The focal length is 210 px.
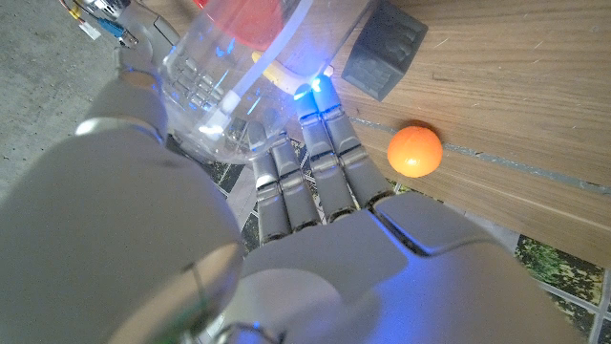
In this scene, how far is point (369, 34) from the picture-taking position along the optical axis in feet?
0.657

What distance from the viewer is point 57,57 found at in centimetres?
63.1

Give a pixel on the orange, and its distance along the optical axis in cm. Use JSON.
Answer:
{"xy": [415, 151], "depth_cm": 31.2}

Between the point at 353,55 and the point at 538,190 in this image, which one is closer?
the point at 353,55

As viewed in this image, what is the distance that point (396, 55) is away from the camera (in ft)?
0.658

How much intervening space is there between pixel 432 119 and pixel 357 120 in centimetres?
15.0

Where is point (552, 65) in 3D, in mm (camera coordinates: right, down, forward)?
(207, -84, 177)

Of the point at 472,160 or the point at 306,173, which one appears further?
the point at 306,173

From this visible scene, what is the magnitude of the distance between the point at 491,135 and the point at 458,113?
4.9 cm

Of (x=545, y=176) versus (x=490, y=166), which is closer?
(x=545, y=176)

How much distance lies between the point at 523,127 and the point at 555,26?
0.386ft

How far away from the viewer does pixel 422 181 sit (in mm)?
511

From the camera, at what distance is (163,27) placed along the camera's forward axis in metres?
0.372

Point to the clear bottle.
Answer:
(224, 71)

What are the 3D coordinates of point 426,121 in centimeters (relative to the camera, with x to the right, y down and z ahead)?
(18.9, -7.6, 32.1)

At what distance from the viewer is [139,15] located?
1.151ft

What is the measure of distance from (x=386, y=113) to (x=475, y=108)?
12.7 cm

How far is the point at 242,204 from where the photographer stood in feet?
2.794

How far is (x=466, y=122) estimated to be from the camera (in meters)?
0.280
